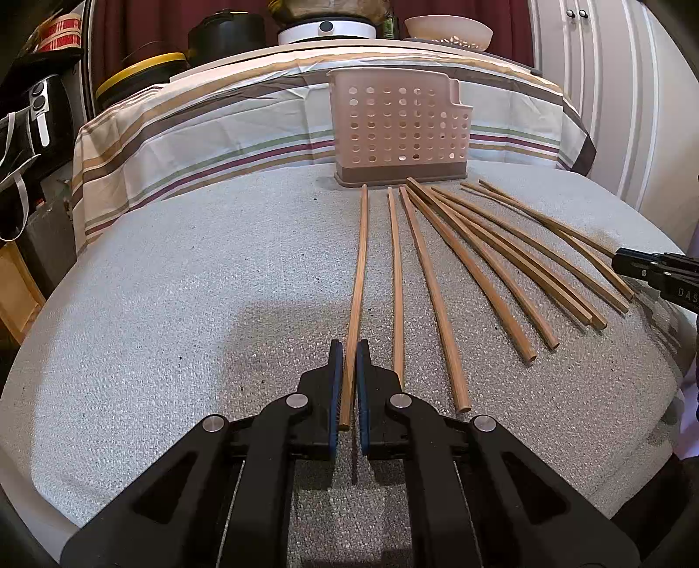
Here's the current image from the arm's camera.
Who's farther from the camera here, the spot at (309, 182) or the empty perforated caddy at (399, 126)? The spot at (309, 182)
Please tell me the depth of the spot at (356, 479) as seen from the camera. [inches] 3.3 inches
hey which is further back, the spot at (300, 155) or the spot at (166, 240) The spot at (300, 155)
Say whether the spot at (582, 269) sits closer to the lens than the spot at (459, 146) does. Yes
What's the camera's distance to the spot at (219, 268) in inches? 7.7 inches
What is the true 3D distance from the spot at (356, 479) to the empty perforated caddy at (399, 126) in inches? 12.9 inches
